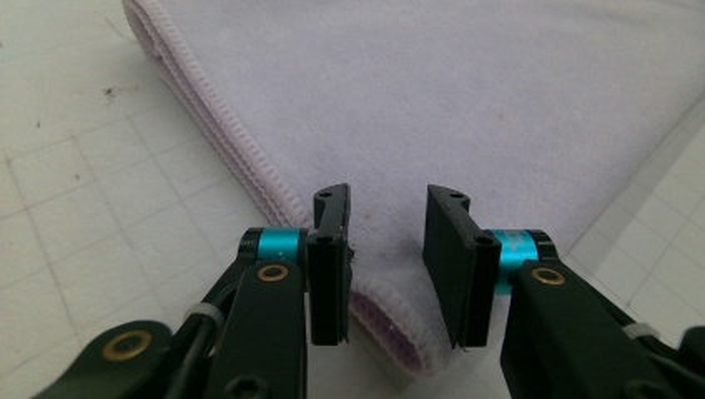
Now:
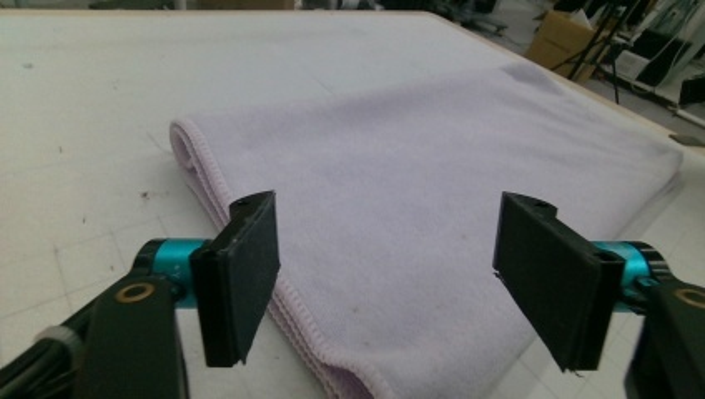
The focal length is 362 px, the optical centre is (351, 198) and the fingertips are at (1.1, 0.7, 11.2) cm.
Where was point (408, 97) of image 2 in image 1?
out of view
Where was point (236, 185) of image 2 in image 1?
[215, 71]
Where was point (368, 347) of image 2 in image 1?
[384, 260]
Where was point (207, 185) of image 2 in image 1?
[177, 73]
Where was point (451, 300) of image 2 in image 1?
[487, 193]
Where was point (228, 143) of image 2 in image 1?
[200, 19]
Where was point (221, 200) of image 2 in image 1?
[201, 92]
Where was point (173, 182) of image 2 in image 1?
[142, 74]
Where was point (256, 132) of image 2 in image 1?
[235, 4]
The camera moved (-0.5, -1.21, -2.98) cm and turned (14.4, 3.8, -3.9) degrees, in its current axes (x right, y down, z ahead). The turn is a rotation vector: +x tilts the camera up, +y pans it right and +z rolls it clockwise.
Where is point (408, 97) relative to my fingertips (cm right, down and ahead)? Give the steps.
In image 1: out of view, so can't triangulate
Depth ≈ 29.1 cm
Right of the camera = (x - centre x) * depth / focal length = (408 - 351) * 29.1 / 362 = 4.6 cm
Down from the camera = (y - centre y) * depth / focal length = (97 - 198) * 29.1 / 362 = -8.1 cm
From the fingertips = (right, down, depth) - fingertips = (4.6, -8.1, 29.1) - (1.1, 0.7, 11.2) = (3.5, -8.8, 17.9) cm
Would the fingertips close on that exact spot? no
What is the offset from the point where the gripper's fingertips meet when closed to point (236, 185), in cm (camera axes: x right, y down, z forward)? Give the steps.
In image 1: (215, 71)
Lens distortion: small
With the camera's turn undone = (215, 71) rotated by (-14.4, -3.8, 3.9) degrees = (201, 155)
Shift in x = 201 - 236 = -35 px
Pixels from centre = 201 - 351 = -150 px
Depth = (focal length * move right - pixels from centre * move ahead) / shift = (362 * (-0.5) - (-150) * (-2.98)) / (-35) = (-181 - 447) / (-35) = -628 / (-35) = 17.9 cm
Right of the camera = (x - centre x) * depth / focal length = (236 - 351) * 17.9 / 362 = -5.7 cm
Down from the camera = (y - centre y) * depth / focal length = (185 - 198) * 17.9 / 362 = -0.6 cm
From the fingertips = (right, down, depth) - fingertips = (-5.7, -0.6, 17.9) - (1.1, 0.7, 11.2) = (-6.8, -1.3, 6.7) cm
Would the fingertips close on that exact spot? no
